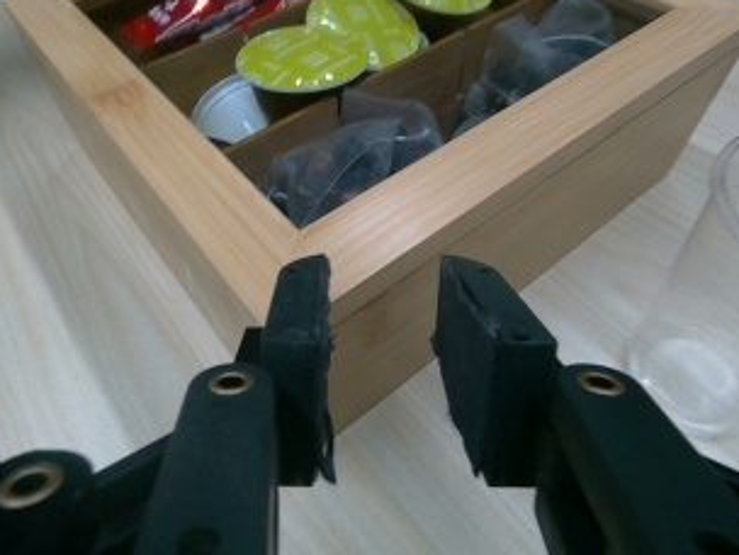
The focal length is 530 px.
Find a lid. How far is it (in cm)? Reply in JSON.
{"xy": [300, 59], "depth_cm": 20.5}
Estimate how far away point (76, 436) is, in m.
0.202
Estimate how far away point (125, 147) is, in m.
0.169
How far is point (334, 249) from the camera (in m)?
0.139
